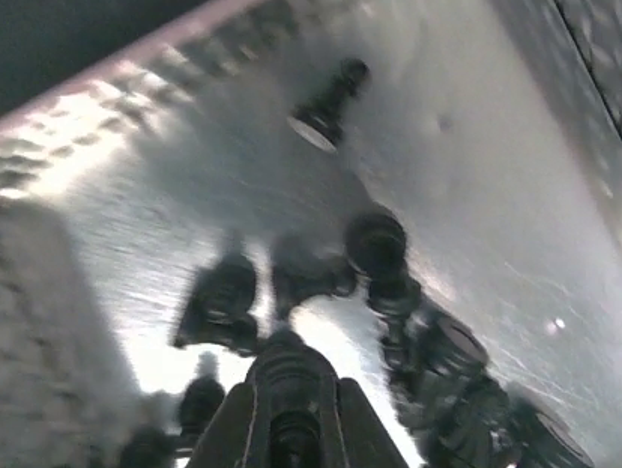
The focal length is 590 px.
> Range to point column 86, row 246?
6.5 inches.
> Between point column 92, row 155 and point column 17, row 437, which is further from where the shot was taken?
Point column 92, row 155.
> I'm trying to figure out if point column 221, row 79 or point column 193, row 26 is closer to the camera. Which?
Point column 193, row 26.
